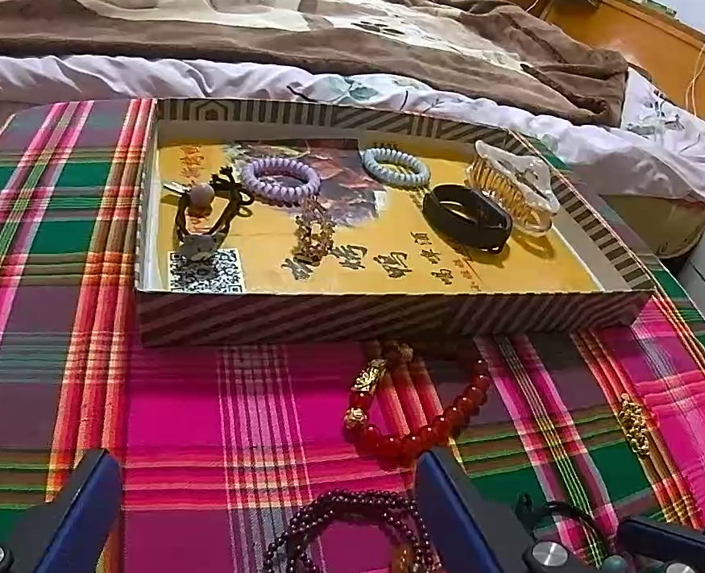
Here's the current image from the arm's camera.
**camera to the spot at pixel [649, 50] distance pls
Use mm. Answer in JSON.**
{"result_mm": 1483}

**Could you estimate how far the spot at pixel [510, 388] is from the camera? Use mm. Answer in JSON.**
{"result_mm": 248}

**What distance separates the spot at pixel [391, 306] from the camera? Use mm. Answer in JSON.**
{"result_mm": 230}

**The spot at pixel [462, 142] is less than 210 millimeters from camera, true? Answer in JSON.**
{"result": false}

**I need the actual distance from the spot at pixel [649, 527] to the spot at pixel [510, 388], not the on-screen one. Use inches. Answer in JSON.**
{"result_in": 4.1}

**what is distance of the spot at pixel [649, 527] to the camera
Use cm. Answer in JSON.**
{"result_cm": 17.3}

